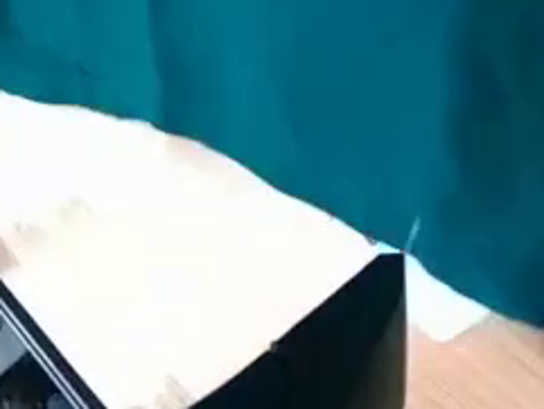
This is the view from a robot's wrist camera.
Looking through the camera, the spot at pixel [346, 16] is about 129 millimeters away.
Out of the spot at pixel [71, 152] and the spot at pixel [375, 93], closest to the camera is the spot at pixel [375, 93].
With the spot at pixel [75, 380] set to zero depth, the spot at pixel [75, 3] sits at -189 millimeters.
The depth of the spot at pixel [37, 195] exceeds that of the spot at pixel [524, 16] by 230 millimeters.
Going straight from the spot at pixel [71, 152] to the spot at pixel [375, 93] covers 174 millimeters.
